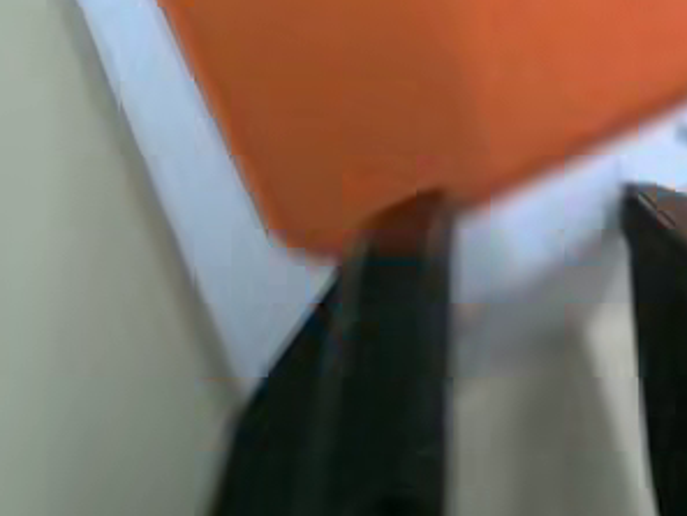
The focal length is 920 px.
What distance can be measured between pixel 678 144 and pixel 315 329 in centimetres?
5.2

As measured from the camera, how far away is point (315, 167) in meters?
0.11

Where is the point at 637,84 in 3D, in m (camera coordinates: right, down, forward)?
(0.035, -0.021, 0.103)

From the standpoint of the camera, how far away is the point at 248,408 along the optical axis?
0.07 metres

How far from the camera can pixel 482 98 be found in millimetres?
107

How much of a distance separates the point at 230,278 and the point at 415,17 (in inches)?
1.58

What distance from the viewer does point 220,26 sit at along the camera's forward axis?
120 millimetres

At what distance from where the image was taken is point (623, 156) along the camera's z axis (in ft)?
0.33

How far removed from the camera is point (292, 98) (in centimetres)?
11.3

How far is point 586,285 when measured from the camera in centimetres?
10.9

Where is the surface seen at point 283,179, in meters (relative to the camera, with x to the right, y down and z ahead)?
(-0.007, -0.009, 0.109)

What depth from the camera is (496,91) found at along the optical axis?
107 millimetres

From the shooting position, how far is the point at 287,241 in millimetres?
106

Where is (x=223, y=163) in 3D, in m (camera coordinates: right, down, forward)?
(-0.014, -0.012, 0.112)
